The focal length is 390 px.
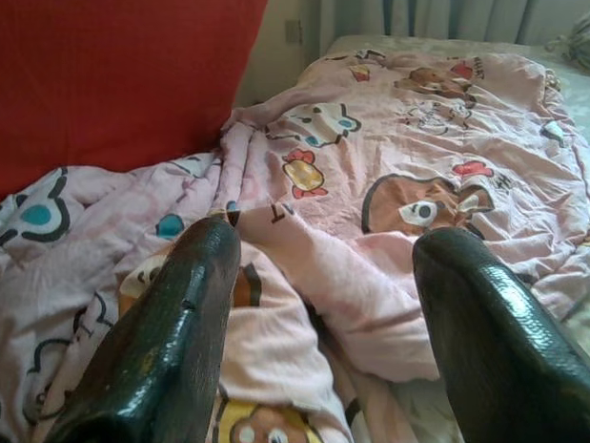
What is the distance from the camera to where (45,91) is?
36.9 cm

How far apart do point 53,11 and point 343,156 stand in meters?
0.469

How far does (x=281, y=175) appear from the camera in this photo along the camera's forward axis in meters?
0.632

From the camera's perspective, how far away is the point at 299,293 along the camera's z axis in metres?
0.344

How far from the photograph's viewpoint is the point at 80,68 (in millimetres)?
389

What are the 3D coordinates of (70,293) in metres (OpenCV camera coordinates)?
(-0.216, 0.069, 0.368)

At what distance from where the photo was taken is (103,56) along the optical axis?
407mm

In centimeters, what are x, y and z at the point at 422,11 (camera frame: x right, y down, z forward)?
(43.9, -72.1, 131.7)

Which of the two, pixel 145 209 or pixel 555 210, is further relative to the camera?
pixel 555 210

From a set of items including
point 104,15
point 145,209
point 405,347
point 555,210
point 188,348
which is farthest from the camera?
point 555,210

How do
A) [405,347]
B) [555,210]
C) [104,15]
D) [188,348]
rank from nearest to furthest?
[188,348], [405,347], [104,15], [555,210]

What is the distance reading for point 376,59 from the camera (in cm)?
107.4

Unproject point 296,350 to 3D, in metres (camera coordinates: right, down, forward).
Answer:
(0.001, 0.098, 0.293)

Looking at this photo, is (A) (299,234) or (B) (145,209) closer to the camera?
(A) (299,234)

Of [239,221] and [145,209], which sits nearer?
[239,221]

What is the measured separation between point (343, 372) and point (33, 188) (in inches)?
15.00

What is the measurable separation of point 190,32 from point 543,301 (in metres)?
0.551

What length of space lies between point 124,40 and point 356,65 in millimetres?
744

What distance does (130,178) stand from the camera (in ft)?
1.697

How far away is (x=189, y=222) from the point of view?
447 millimetres

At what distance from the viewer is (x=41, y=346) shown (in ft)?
1.140

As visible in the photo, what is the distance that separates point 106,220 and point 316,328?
0.261m
